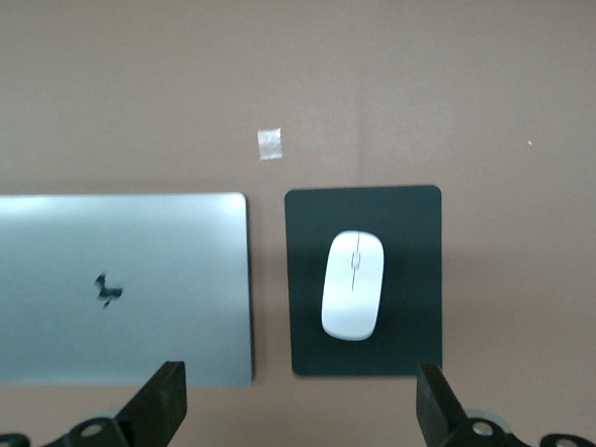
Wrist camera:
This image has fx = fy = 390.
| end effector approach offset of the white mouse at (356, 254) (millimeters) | 237 |
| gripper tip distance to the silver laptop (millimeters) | 334 |
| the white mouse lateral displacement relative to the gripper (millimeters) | 40 right |
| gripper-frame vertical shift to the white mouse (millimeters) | 11 up |
